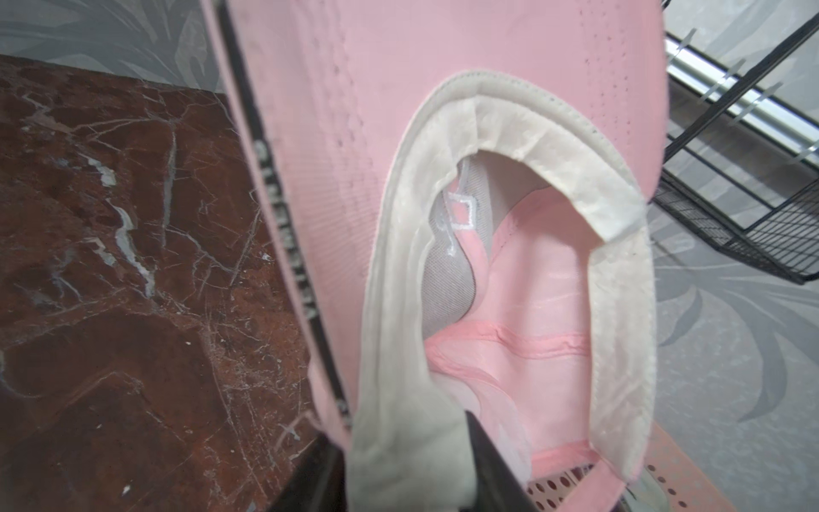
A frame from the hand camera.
**Compute the distance from the fingertips to the pink baseball cap near x=459, y=126. [inches] A rough figure will do. Write numbers in words.**
four inches

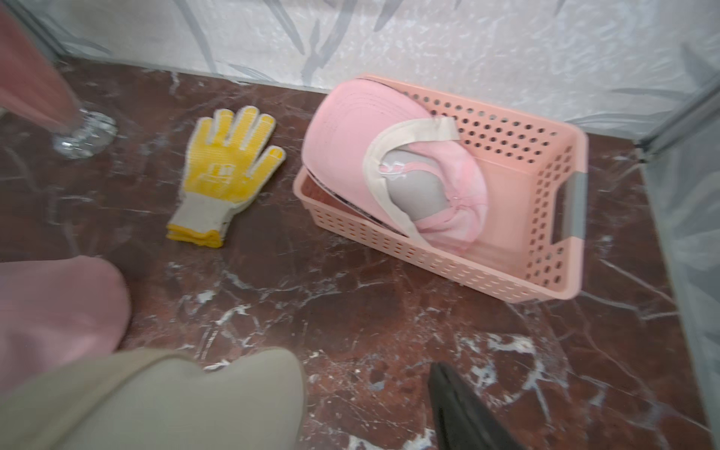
**Compute the distance from the fingertips to the yellow glove near x=223, y=179. [inches] A rough figure will do. Write numbers in words.**
fourteen inches

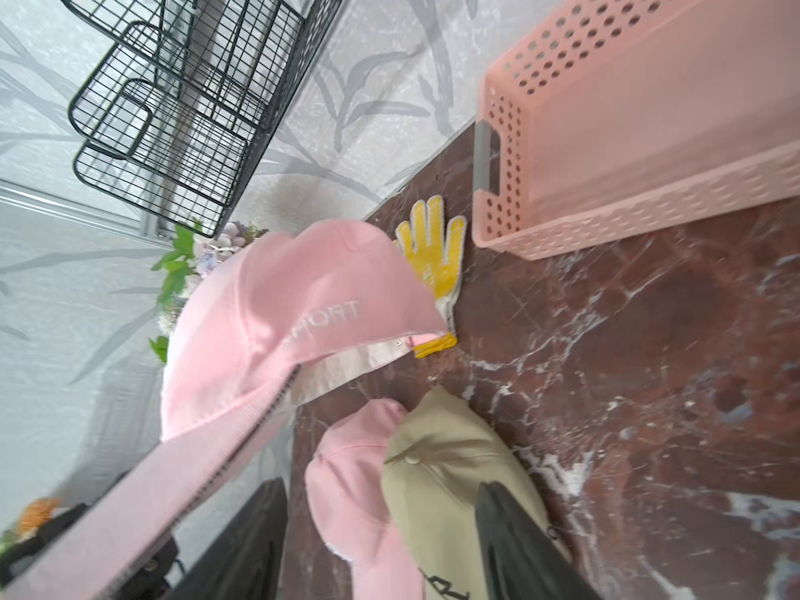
**Compute the distance from the fingertips to the pink basket near x=661, y=113. [inches] A rough figure will do. Write numbers in words.**
fifteen inches

